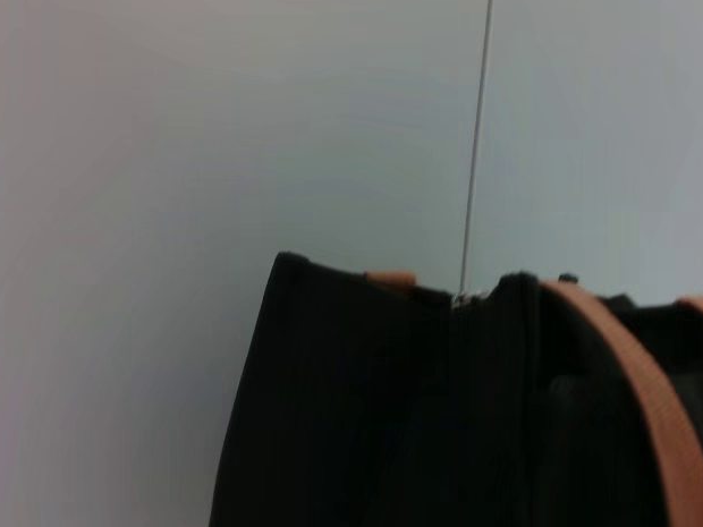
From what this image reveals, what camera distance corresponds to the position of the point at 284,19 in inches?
13.98

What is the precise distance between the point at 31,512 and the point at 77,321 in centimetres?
9.2

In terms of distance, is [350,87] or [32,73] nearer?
[32,73]

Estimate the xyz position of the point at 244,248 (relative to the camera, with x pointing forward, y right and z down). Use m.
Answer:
(0.363, -0.056, -0.008)

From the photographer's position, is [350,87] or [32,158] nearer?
[32,158]

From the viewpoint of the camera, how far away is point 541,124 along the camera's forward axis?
502 millimetres

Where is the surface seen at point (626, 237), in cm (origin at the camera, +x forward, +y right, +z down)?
(57.9, 22.7, -2.2)

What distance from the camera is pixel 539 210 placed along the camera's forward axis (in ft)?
1.699

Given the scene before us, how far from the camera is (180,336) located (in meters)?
0.347

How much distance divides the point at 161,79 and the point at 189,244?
0.260 ft

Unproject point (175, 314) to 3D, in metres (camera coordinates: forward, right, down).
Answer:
(0.343, -0.088, 0.025)

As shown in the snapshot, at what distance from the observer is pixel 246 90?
349mm

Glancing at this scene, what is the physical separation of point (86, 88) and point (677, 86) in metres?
0.473

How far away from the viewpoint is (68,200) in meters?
0.307

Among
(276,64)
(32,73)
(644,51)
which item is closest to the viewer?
(32,73)

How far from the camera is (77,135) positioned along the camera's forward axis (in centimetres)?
30.4

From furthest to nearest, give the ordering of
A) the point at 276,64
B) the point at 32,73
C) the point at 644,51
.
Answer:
the point at 644,51, the point at 276,64, the point at 32,73

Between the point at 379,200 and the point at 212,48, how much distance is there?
0.135 meters

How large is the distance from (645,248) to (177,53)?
0.438 meters

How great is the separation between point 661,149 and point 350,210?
31.7 cm

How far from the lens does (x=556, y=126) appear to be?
509mm

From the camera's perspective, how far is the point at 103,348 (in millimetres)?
325

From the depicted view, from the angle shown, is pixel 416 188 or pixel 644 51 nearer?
pixel 416 188
